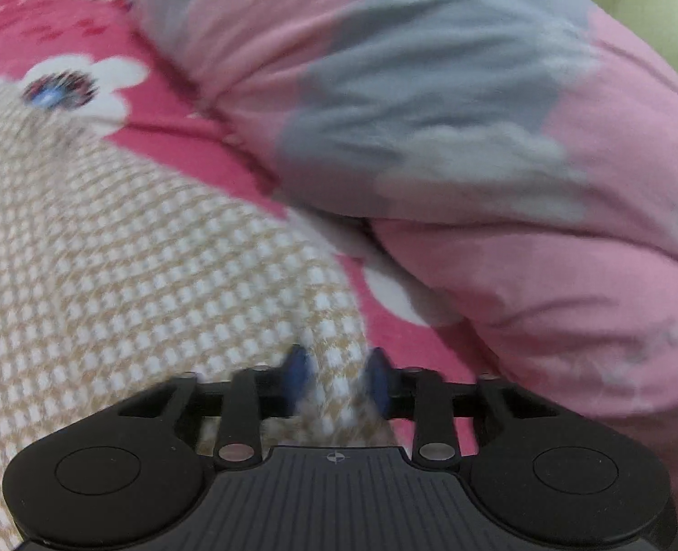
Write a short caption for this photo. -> A black gripper reaches toward a checked cloth lying on floral fabric beside a bunched-up soft cover.
Which of the tan-and-white checked garment at x=123, y=271 and point x=179, y=418 is at the greater distance from the camera? -> It would be the tan-and-white checked garment at x=123, y=271.
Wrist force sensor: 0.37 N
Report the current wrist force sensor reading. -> The wrist force sensor reads 0.37 N.
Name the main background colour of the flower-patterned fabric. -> The flower-patterned fabric is mainly bright pink.
Could you estimate how far point x=392, y=26 is from the camera? -> Its depth is about 14.5 centimetres.
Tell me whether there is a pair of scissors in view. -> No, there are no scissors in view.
Point x=124, y=287 is how far from the camera? -> Point x=124, y=287 sits about 15.7 centimetres away.
